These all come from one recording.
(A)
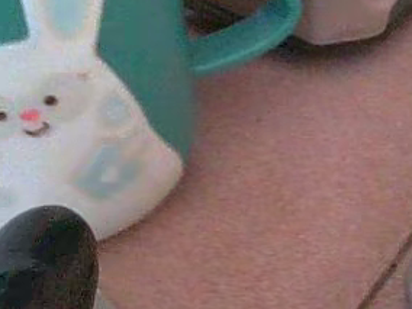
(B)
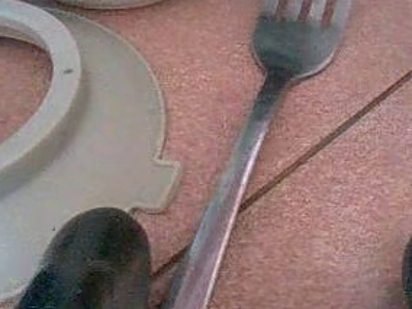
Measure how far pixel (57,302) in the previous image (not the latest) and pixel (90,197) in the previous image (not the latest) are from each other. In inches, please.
approx. 2.0in

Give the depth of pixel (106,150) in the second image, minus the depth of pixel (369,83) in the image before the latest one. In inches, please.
-2.9in

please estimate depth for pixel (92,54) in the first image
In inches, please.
approx. 4.3in

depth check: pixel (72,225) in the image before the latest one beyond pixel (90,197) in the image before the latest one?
no

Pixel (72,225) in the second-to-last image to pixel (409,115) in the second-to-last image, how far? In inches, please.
approx. 5.0in

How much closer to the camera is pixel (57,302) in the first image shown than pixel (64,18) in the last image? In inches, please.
3.1in

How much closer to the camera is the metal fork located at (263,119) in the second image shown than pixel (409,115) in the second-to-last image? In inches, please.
2.0in

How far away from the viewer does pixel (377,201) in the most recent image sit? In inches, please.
approx. 4.8in

